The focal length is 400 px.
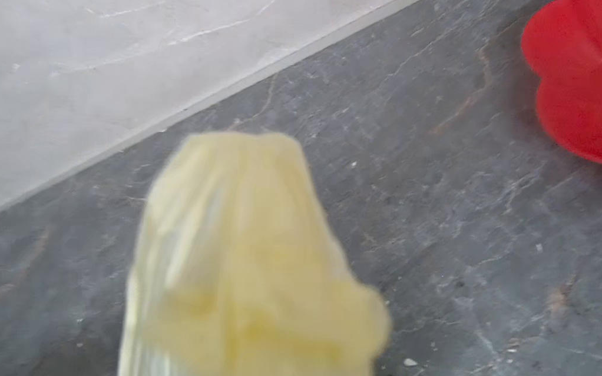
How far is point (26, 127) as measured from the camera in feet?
1.650

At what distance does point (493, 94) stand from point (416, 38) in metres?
0.110

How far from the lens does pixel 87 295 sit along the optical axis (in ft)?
1.493

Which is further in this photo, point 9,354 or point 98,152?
point 98,152

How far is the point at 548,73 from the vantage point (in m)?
0.330

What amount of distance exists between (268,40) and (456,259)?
1.076 feet

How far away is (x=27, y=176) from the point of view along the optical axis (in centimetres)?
56.1

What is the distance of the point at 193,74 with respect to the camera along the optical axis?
1.656 ft

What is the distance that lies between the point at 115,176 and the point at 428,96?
39.3 cm

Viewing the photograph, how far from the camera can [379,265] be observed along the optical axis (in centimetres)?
35.8

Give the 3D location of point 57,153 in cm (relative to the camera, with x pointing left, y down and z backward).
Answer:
(33.2, -4.6, -54.8)

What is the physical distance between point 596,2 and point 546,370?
305 mm

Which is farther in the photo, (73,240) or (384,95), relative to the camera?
(73,240)

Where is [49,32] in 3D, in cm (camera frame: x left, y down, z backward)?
(26.5, -15.5, -41.5)

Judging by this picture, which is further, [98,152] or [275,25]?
[98,152]

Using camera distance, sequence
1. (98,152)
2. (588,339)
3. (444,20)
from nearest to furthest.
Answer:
1. (588,339)
2. (444,20)
3. (98,152)

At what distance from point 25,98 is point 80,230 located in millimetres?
160

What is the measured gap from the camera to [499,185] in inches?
13.75

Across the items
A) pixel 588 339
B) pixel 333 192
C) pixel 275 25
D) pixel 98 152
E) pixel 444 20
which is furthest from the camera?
pixel 98 152

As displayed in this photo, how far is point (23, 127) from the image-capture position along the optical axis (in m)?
0.502

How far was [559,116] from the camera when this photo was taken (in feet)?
1.042

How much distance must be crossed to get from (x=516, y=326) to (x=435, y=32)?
0.969 ft

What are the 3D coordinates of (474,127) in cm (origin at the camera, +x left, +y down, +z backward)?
(-16.8, -5.6, -37.9)
